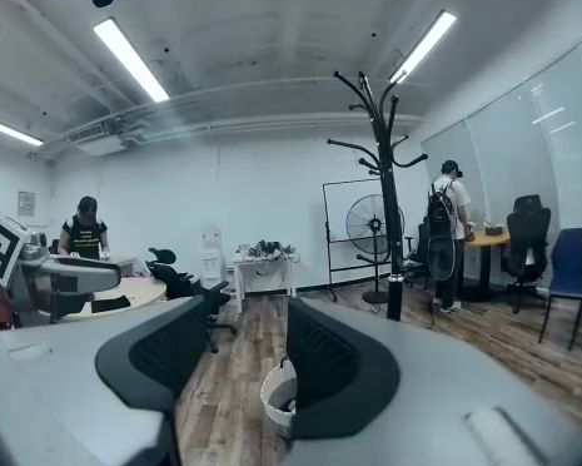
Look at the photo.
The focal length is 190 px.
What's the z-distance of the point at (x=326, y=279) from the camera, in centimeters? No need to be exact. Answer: 329 cm.
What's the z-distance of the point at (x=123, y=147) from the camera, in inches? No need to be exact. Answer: 91 in.
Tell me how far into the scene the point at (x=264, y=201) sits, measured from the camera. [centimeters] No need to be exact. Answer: 306 cm.
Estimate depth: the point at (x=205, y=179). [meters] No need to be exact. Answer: 2.88 m.
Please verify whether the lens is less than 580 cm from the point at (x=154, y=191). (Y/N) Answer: Y.
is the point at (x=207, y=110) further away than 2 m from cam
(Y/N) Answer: Y.
